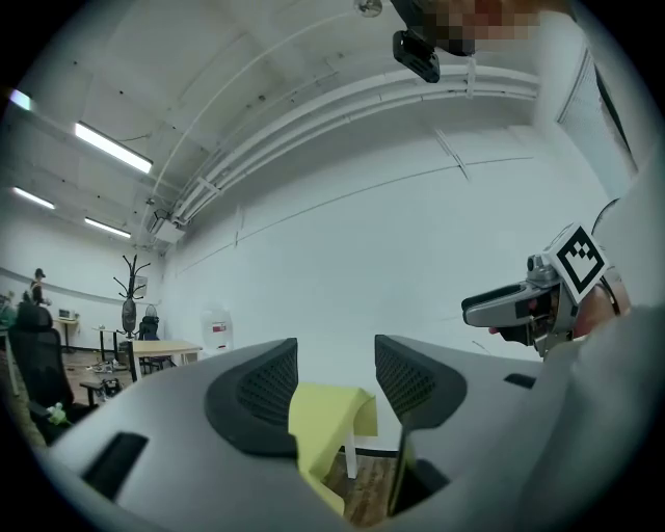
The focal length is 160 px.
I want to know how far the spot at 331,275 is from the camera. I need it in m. 1.190
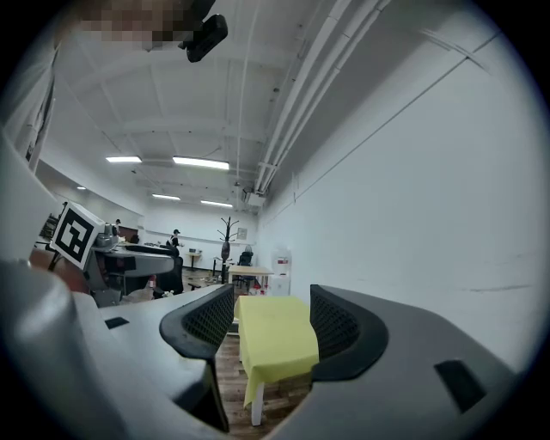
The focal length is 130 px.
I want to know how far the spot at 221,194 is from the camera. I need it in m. 4.909
